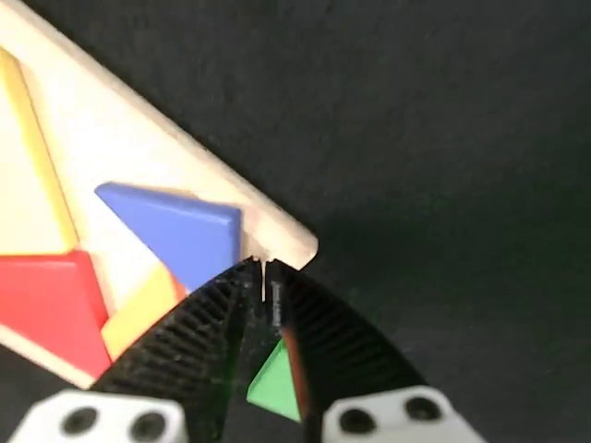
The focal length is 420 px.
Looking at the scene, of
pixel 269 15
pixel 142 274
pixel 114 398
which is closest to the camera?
pixel 114 398

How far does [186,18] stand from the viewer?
0.377ft

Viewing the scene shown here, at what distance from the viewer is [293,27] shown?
115 millimetres

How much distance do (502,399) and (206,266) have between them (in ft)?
0.46

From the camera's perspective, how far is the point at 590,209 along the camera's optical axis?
0.450ft

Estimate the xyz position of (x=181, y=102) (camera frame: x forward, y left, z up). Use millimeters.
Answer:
(126, 32, 34)

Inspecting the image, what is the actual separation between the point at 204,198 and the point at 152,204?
0.02m

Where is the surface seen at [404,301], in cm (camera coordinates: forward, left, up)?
(15.7, -4.3, -3.2)

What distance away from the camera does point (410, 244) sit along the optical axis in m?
0.15

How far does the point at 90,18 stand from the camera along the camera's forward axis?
116mm

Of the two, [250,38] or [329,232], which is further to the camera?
[329,232]

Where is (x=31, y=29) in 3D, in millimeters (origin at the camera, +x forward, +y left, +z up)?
(114, 70, 50)

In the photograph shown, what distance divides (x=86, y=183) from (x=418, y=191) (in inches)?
4.28

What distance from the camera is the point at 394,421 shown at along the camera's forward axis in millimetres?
72

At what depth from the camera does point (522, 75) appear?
0.12 metres

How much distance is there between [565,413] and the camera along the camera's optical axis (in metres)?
0.18

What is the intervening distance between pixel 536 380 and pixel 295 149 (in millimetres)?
142

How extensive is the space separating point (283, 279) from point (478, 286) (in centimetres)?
7.9

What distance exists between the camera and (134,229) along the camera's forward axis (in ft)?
0.46

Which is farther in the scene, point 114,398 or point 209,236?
point 209,236

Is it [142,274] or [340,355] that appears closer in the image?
[340,355]

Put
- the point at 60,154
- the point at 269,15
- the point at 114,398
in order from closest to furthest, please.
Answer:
the point at 114,398 < the point at 269,15 < the point at 60,154

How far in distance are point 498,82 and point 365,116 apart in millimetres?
38
